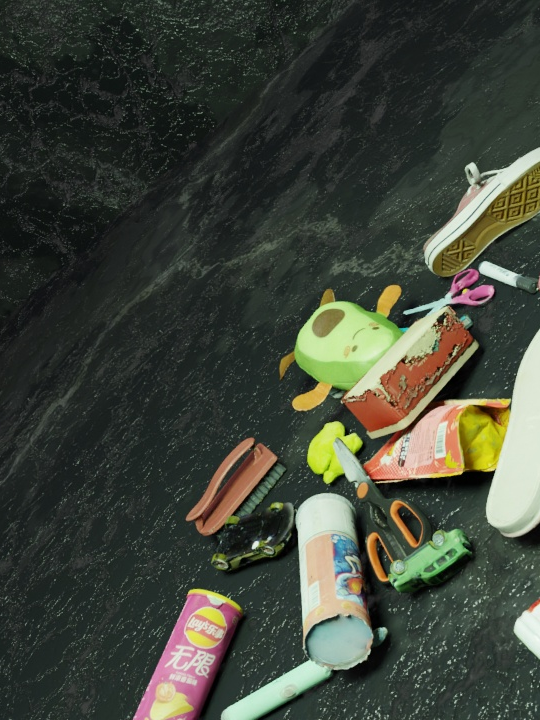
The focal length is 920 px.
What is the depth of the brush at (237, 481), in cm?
126.4
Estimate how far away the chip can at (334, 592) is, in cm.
97.7
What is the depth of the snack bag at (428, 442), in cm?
104.4
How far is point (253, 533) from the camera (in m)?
1.15
